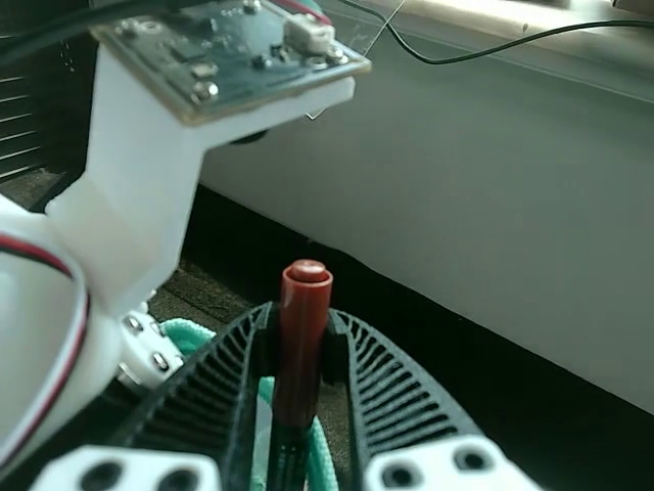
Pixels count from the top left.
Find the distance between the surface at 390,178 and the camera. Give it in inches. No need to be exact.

16 inches

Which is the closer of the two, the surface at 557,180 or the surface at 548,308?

the surface at 557,180

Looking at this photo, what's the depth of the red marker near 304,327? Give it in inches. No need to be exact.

5 inches

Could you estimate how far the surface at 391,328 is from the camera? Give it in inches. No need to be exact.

16 inches

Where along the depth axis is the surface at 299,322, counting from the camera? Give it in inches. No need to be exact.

5 inches

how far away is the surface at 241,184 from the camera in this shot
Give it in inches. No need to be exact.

20 inches

